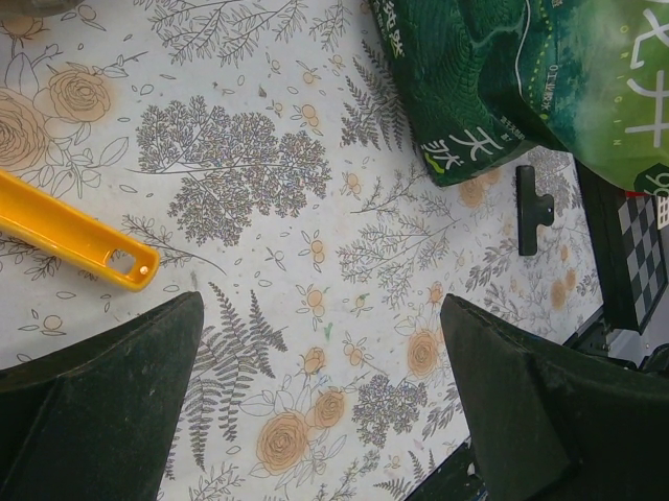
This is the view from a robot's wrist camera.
Q: I'd like the distance from the camera to the point at (348,257).
a: 16.5 centimeters
b: 31.1 centimeters
A: b
Q: Are the camera and the point at (221,426) separated by more than 20 centimeters?
a: Yes
b: No
A: a
Q: Tell me how far it is between the point at (348,257) and the point at (456,402).
a: 19.1 centimeters
b: 37.6 centimeters
A: a
Q: Find how much deeper the point at (411,402) is than the point at (279,435) in this image.
a: 7.6 centimeters
b: 3.7 centimeters
c: 0.9 centimeters
d: 1.8 centimeters
A: a
